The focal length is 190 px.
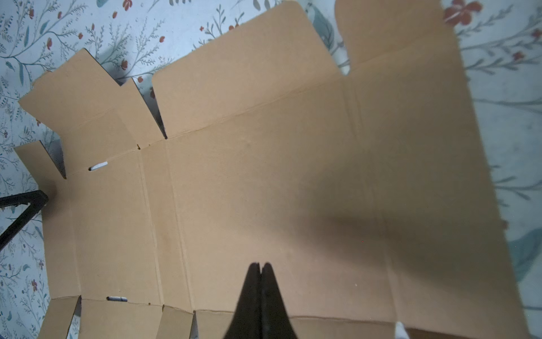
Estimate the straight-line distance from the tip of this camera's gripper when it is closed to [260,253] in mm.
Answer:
54

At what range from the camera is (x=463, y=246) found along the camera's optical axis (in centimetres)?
10.0

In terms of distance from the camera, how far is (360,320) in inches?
4.73

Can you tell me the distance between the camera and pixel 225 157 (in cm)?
15.7

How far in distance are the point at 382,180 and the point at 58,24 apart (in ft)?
1.382

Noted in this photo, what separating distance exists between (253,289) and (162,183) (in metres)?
0.148

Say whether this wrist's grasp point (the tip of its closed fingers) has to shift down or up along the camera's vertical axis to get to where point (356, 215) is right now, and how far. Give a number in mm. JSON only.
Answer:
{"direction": "up", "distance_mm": 20}

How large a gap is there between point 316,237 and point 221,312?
0.344 ft

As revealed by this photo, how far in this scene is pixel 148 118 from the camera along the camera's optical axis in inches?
6.90

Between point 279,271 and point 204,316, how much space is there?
8.6 centimetres

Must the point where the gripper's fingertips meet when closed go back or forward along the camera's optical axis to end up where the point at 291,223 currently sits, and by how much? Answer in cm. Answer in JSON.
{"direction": "forward", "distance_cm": 4.2}

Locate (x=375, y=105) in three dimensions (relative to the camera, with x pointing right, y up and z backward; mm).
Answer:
(69, 34, -114)

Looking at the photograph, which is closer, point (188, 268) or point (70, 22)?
point (188, 268)

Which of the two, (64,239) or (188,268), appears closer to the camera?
(188,268)

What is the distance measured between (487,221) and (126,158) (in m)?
0.285

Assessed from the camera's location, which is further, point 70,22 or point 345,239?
point 70,22

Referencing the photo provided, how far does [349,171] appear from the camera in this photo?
12.1cm

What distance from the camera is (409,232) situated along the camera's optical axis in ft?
0.357

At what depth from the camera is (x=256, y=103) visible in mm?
144

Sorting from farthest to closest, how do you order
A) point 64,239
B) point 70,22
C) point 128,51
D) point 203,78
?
point 64,239, point 70,22, point 128,51, point 203,78

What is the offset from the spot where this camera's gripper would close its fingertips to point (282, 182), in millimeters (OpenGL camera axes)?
(17, 38, -44)

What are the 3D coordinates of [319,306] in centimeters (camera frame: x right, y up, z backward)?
(4.0, -9.0, -13.0)

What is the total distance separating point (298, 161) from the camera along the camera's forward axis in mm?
134

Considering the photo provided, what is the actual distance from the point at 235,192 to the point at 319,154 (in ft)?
0.232

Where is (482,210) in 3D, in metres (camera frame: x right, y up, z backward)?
(0.113, -0.021, -0.097)

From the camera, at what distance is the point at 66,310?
256mm

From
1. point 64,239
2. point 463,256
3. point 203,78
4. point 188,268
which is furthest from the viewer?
point 64,239
